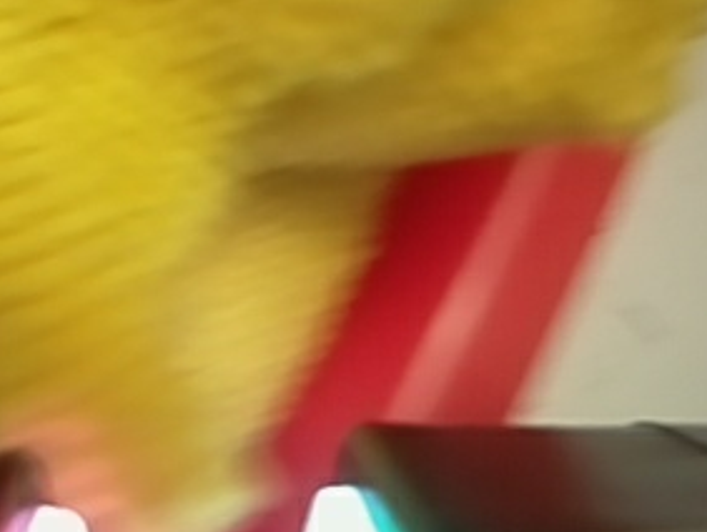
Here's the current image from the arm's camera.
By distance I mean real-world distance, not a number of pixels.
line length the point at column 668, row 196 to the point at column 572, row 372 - 0.027 metres
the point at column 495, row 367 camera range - 0.092 metres
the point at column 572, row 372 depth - 0.110 metres
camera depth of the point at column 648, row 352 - 0.115 metres
